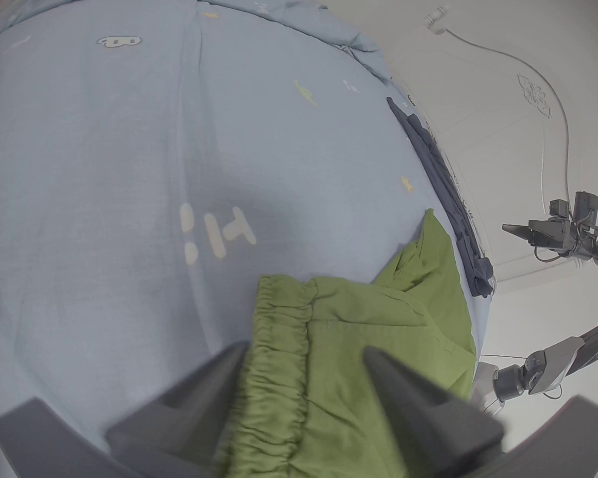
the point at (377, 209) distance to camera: 21.7 cm
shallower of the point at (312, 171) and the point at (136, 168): the point at (136, 168)
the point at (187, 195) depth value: 10.7 cm
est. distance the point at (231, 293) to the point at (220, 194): 6.2 cm
